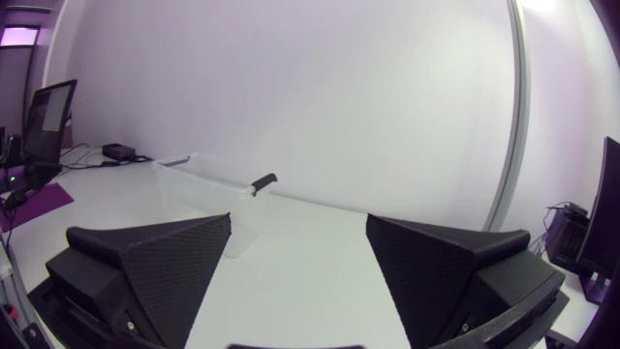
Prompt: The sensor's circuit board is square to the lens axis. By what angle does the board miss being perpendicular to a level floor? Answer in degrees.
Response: 15°

